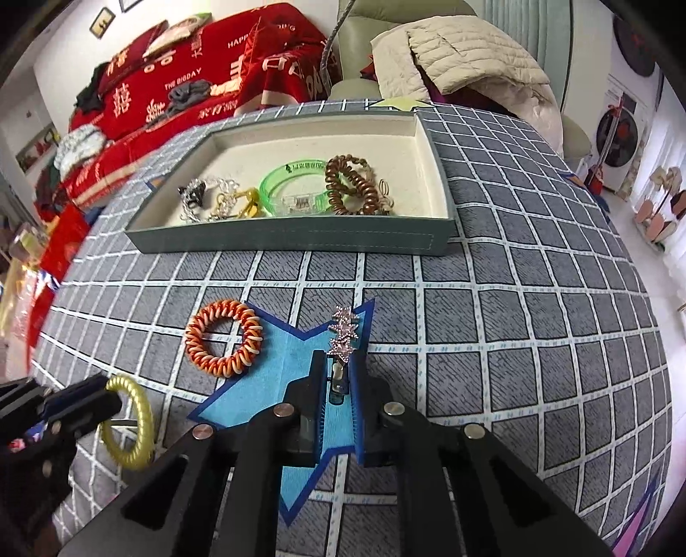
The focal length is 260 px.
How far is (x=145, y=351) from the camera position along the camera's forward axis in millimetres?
161

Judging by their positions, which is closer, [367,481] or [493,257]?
[367,481]

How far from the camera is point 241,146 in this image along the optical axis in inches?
12.50

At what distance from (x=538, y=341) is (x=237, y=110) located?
1069mm

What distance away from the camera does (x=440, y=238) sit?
6.41 inches

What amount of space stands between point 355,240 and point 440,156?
17.6cm

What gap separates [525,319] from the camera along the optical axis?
0.143 metres

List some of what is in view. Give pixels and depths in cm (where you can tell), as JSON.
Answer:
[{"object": "yellow coil band", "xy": [132, 423]}, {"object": "star hairpin", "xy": [343, 332], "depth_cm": 13.7}, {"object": "tray", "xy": [291, 238], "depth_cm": 18.3}]

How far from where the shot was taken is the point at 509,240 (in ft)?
0.592

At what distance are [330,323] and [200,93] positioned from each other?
153.2cm

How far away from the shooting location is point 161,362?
15.6cm

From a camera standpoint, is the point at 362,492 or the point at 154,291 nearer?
the point at 362,492

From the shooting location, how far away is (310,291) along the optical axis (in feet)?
0.571

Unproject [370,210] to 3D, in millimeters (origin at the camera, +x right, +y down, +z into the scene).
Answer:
(26, -62, 192)

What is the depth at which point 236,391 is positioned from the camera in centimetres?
14.2

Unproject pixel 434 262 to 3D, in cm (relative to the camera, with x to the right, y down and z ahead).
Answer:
(7.0, -2.2, 17.7)

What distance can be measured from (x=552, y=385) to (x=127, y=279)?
1.208ft

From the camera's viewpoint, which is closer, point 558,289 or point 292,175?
point 558,289
